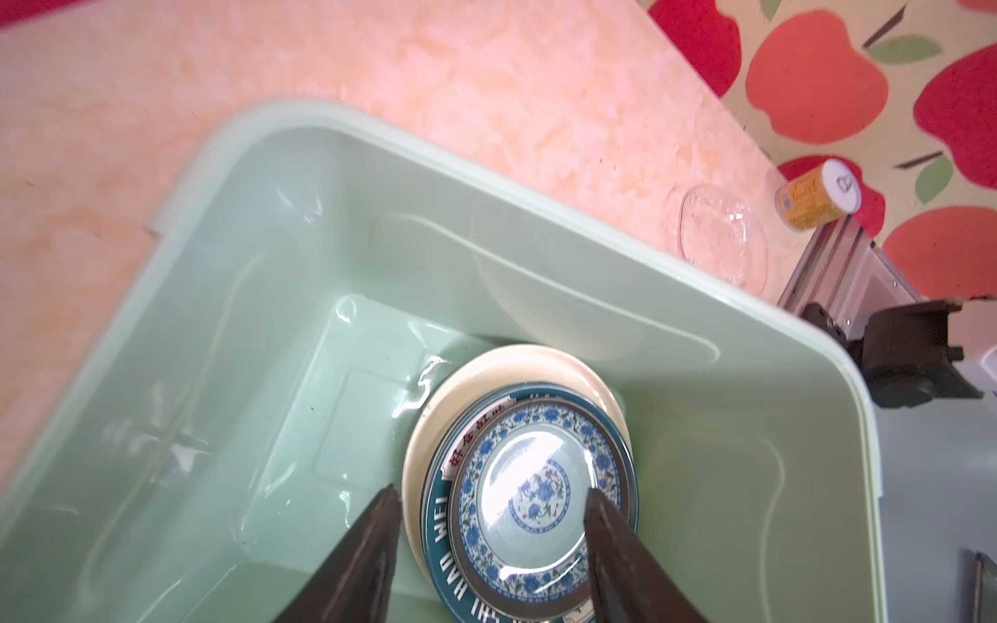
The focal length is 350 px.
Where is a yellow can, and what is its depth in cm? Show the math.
Position in the image: (814, 197)
Edge pixels: (804, 173), (831, 221)
Apparent size = √((831 - 804)² + (221 - 173)²) = 55 px
True size ≈ 7.3 cm
Depth = focal length × true size / apparent size = 350 × 7.3 / 55 = 46.5 cm
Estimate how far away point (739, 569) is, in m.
0.23
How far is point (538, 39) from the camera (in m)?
0.46
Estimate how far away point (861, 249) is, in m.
0.56
